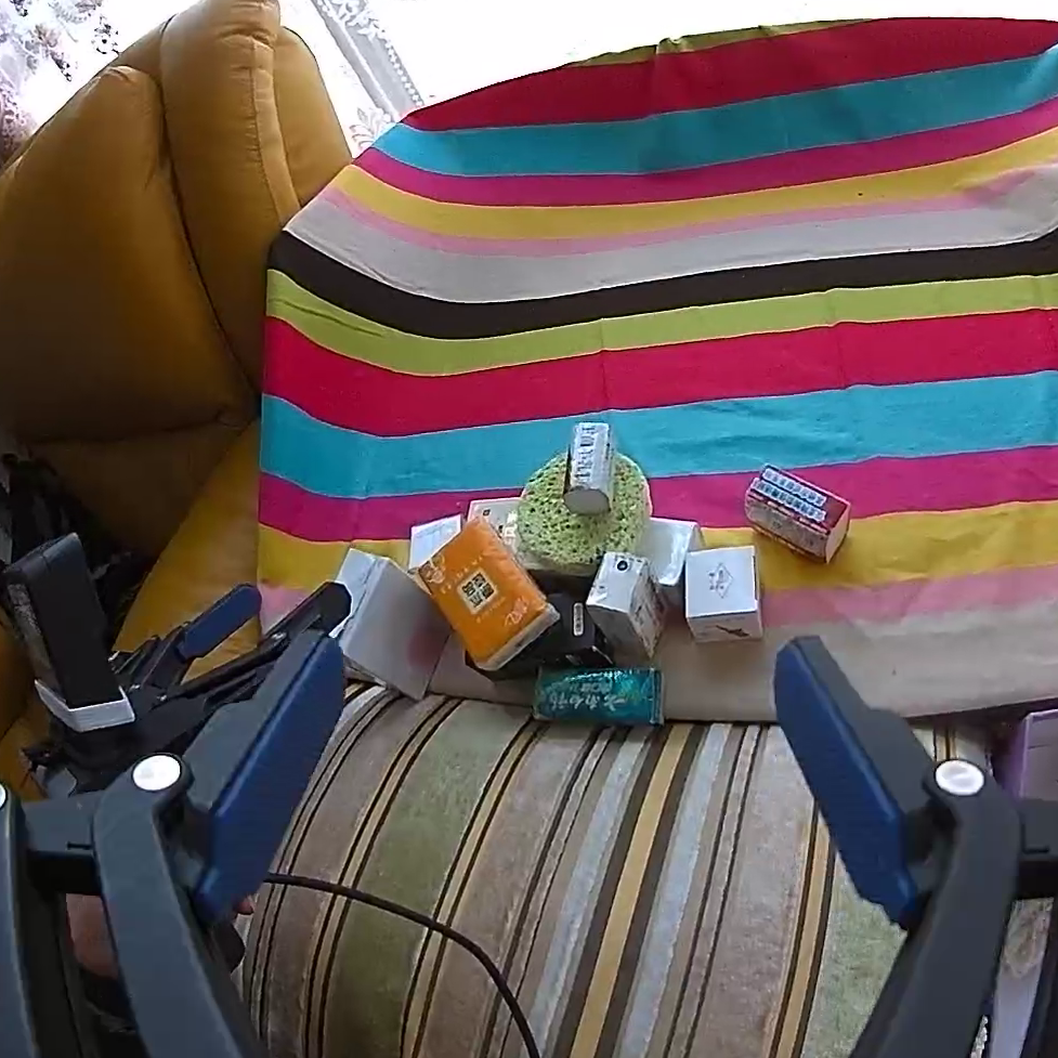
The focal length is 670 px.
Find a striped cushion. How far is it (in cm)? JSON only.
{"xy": [687, 945], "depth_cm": 22.7}
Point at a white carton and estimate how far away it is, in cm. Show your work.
Pixel: (722, 593)
Endpoints: (684, 597), (760, 591)
Size in pixels = sqrt((760 - 684)^2 + (597 - 591)^2) = 76 px
Physical size: about 4.1 cm
Distance from the camera = focal length * physical size / size in pixels = 670 * 4.1 / 76 = 36.1 cm
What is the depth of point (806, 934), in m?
0.216
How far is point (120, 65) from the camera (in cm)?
52.0
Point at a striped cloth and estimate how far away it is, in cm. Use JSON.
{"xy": [969, 275], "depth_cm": 45.6}
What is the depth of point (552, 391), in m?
0.536
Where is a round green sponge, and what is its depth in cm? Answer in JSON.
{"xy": [565, 539], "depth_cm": 36.8}
